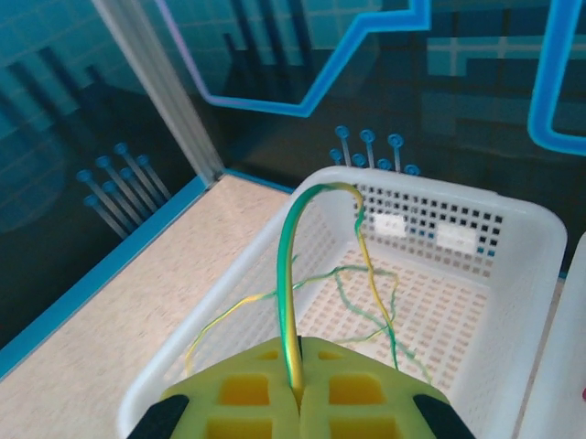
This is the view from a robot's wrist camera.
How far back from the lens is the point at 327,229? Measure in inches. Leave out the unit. 17.8
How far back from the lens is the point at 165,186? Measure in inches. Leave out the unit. 27.0
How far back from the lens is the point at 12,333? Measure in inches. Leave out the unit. 21.9
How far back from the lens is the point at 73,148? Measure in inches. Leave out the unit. 21.6
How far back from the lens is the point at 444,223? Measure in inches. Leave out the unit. 14.9
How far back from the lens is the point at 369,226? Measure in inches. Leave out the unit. 17.5
